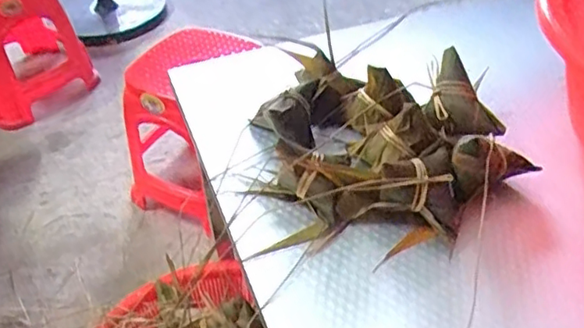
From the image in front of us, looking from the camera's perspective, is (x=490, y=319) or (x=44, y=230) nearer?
(x=490, y=319)

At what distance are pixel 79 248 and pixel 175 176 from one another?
0.345 metres

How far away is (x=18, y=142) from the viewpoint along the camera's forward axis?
63.78 inches

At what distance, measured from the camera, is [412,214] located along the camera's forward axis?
0.620 m

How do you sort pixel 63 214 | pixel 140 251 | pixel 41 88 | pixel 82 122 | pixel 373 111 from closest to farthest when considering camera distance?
pixel 373 111
pixel 140 251
pixel 63 214
pixel 82 122
pixel 41 88

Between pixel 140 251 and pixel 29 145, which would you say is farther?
pixel 29 145

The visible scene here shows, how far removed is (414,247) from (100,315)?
0.638 metres

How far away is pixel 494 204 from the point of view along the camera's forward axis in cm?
60.8

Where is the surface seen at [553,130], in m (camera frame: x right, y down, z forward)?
(0.318, -0.041, 0.731)

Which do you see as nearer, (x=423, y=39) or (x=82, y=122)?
(x=423, y=39)

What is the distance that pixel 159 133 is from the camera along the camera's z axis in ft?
4.794

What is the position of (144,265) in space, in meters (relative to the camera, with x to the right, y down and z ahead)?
(-0.316, 0.216, 1.282)

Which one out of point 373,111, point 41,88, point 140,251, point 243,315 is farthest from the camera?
point 41,88

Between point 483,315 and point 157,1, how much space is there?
6.823 feet

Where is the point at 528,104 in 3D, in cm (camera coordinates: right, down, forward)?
(30.5, -7.7, 77.3)

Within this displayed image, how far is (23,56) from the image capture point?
1.802m

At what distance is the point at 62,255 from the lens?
4.383ft

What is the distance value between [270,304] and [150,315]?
1.736ft

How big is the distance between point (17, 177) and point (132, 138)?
0.368m

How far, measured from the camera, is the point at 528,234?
1.944 ft

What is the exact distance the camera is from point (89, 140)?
1.609 m

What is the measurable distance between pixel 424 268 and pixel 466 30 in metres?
0.515

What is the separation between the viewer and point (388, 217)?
622 millimetres
